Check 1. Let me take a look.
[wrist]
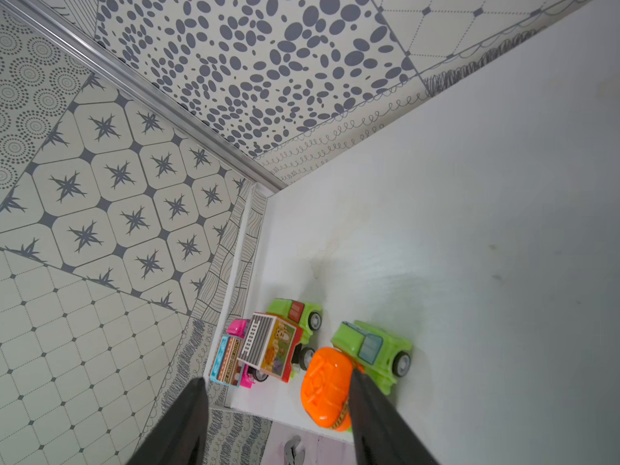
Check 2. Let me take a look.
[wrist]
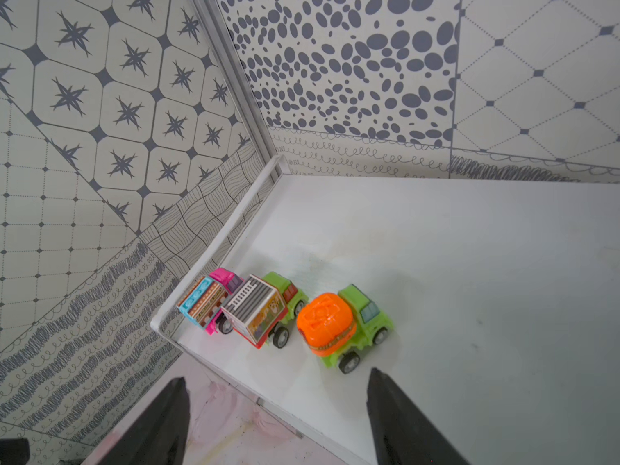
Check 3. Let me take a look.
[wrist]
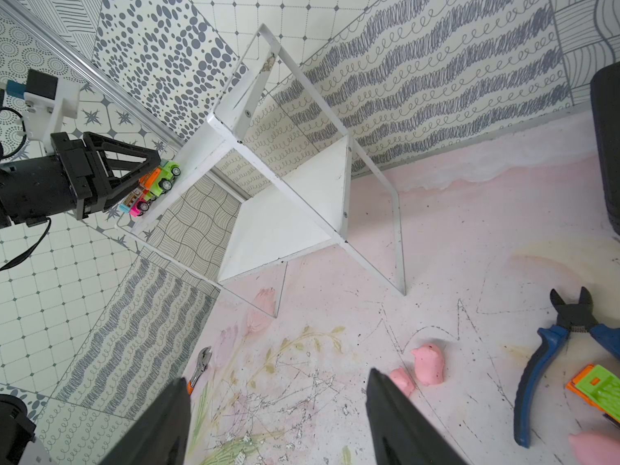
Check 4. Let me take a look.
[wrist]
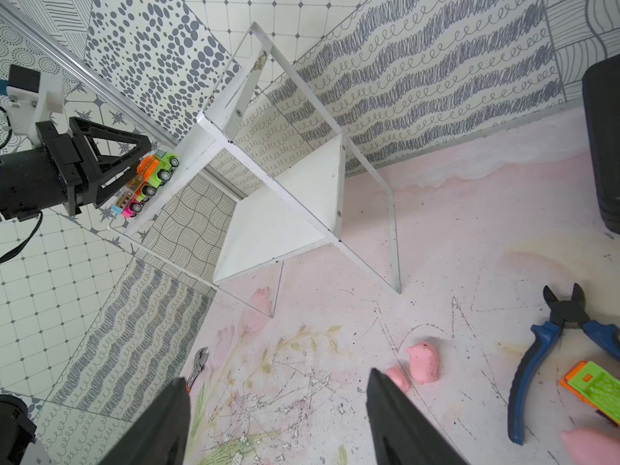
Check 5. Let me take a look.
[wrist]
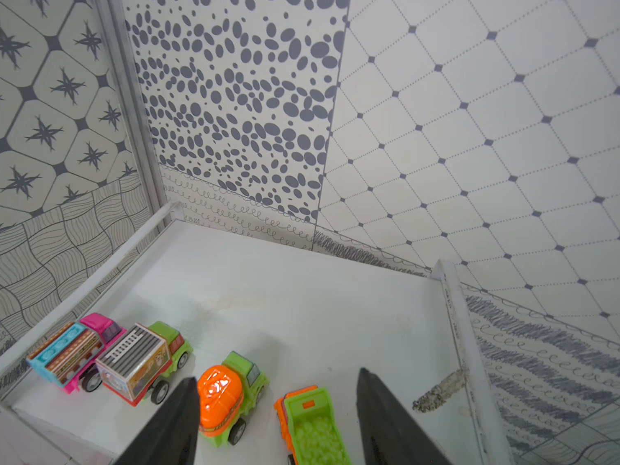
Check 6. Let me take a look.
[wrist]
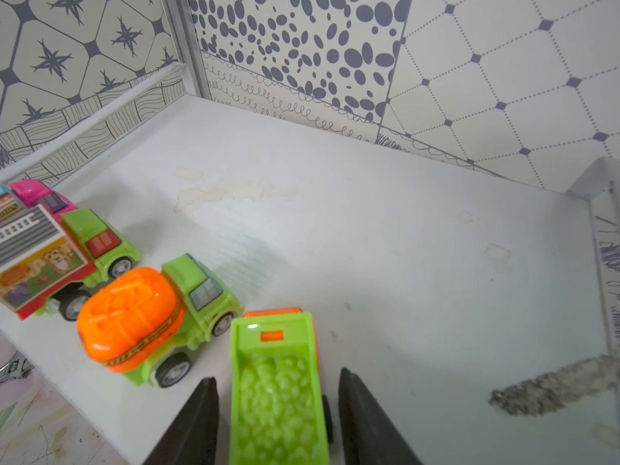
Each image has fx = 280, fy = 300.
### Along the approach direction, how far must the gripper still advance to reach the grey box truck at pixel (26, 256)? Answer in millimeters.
22 mm

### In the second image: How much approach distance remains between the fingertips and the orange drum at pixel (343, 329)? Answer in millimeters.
44 mm

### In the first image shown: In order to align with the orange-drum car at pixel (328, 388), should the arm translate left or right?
right

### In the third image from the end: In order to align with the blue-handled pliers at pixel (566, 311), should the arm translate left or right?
right

